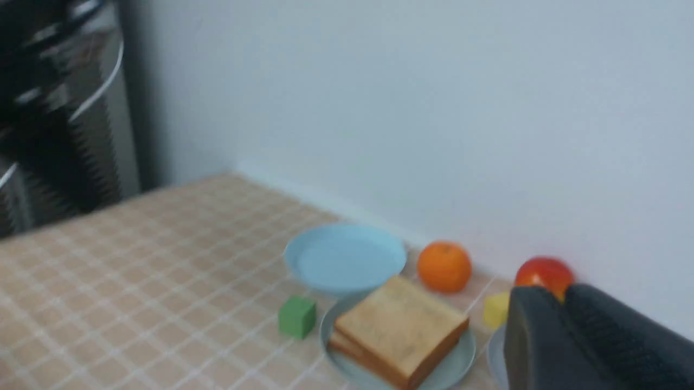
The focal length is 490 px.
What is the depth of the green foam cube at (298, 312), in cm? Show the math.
Real size ≈ 4.9 cm
Edges: (290, 336), (303, 298)
Size in pixels = √((303 − 290)² + (336 − 298)²) = 40 px
Distance = focal length × real size ÷ size in pixels = 490 × 4.9 ÷ 40 = 60.0 cm
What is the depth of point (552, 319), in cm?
9.5
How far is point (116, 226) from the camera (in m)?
0.864
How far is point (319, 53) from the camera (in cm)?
83.7
